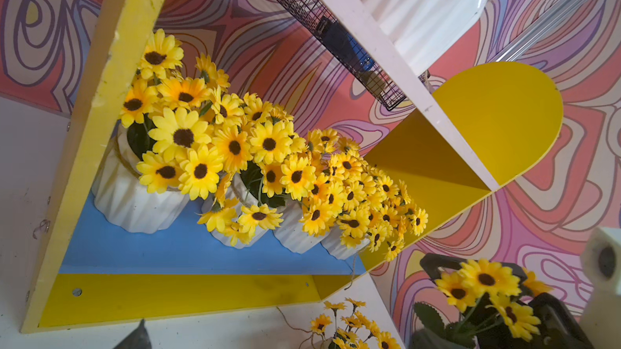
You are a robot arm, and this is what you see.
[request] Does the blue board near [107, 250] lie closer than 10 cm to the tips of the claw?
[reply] No.
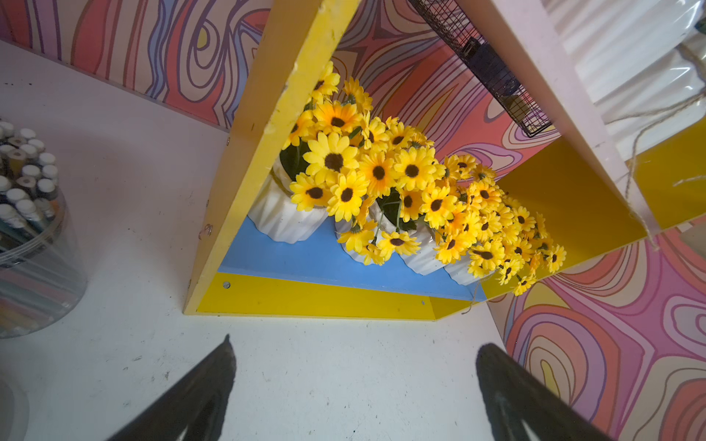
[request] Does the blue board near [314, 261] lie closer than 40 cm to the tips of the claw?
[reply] Yes.
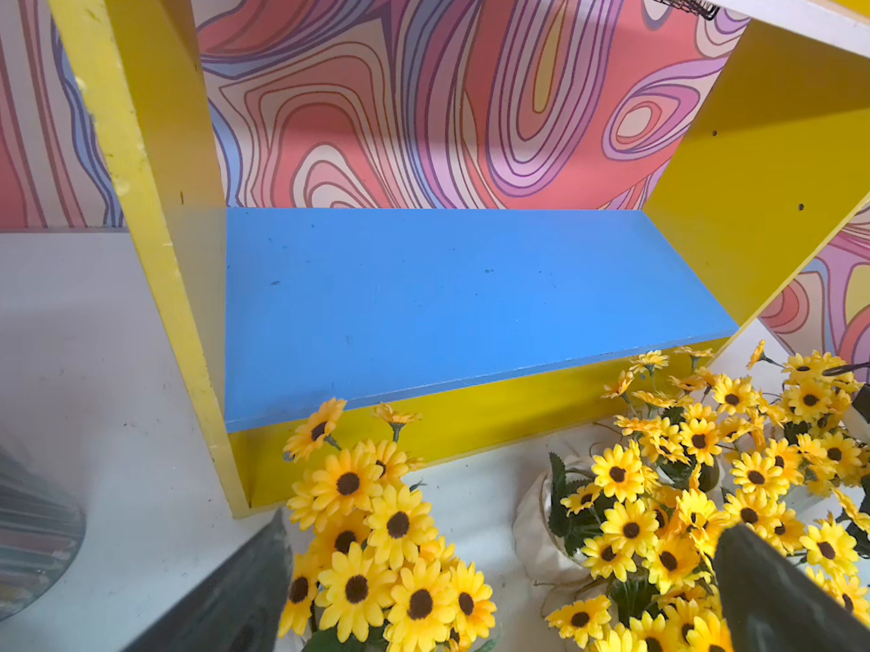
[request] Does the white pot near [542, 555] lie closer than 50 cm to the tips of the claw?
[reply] Yes.
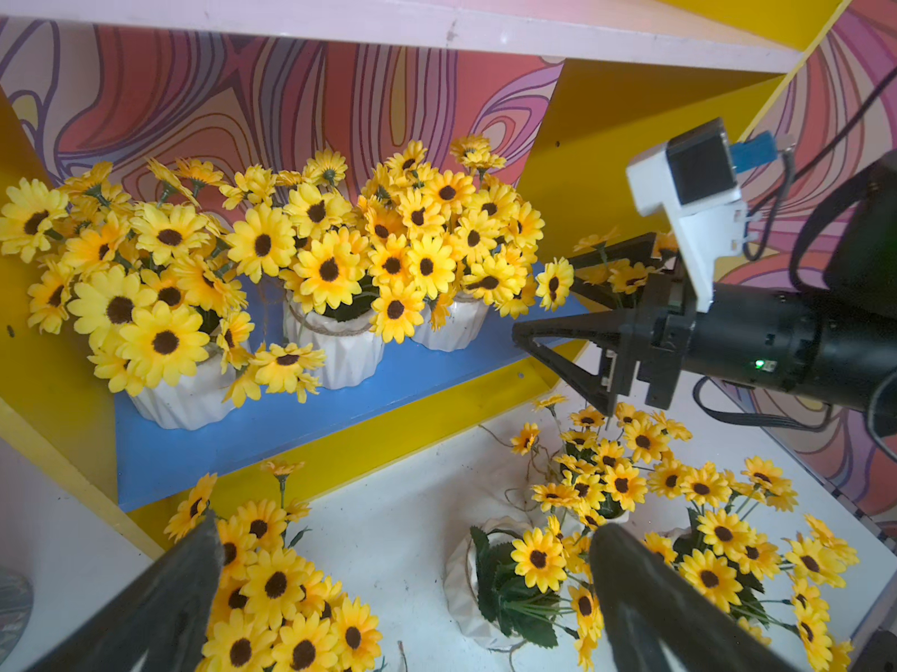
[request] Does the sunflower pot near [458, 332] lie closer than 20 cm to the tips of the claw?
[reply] No.
